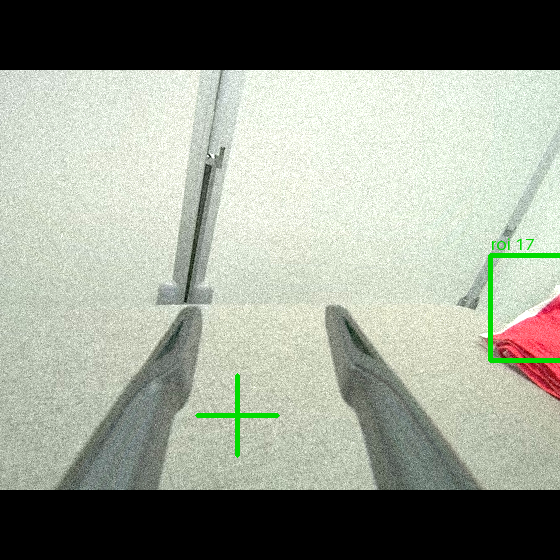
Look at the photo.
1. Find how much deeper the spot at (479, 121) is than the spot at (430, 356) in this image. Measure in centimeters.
46.0
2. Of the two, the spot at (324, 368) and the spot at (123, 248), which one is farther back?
spot at (123, 248)
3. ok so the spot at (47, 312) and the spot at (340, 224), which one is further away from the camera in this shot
spot at (340, 224)
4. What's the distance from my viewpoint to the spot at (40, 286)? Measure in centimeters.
50.2
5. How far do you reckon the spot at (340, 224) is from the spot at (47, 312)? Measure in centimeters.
61.0
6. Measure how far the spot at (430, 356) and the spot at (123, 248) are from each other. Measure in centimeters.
49.8
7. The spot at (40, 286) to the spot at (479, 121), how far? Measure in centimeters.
101.9
